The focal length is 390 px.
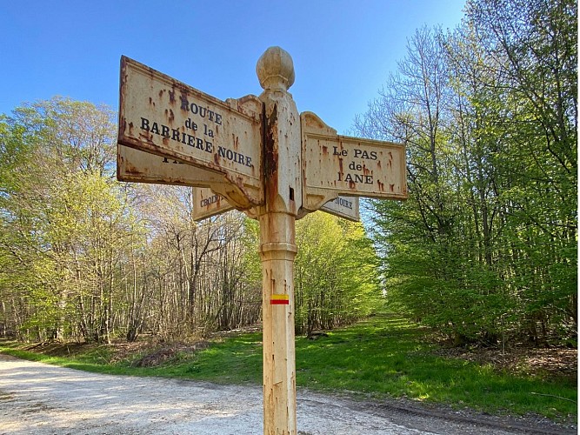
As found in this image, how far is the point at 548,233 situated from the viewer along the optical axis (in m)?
6.58

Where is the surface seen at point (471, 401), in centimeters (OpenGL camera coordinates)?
(289, -292, -626)

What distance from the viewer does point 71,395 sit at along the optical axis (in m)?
7.78

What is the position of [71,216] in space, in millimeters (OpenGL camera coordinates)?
(-9102, 54, -16422)

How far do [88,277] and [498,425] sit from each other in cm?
1623

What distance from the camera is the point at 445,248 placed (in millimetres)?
9898

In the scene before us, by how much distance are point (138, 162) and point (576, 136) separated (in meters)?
7.65

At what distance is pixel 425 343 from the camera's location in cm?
1164

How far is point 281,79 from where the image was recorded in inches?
88.7

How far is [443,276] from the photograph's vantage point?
9.83 m

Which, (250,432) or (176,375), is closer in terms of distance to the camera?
(250,432)

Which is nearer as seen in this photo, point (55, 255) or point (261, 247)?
point (261, 247)

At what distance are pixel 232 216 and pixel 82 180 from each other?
21.8 feet

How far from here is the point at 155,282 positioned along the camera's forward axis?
20500mm

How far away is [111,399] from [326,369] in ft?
15.7

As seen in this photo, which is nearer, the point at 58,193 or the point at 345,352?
the point at 345,352

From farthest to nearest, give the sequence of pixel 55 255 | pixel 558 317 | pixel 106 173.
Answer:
pixel 106 173
pixel 55 255
pixel 558 317

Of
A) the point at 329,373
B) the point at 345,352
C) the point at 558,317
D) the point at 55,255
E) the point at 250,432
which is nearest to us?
the point at 250,432

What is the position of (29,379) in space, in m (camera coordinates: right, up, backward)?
(-6.71, -4.17, -10.12)

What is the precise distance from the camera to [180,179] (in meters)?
2.13

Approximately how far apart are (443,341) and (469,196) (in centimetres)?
436

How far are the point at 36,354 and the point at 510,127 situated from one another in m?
19.0

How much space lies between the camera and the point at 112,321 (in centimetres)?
1878
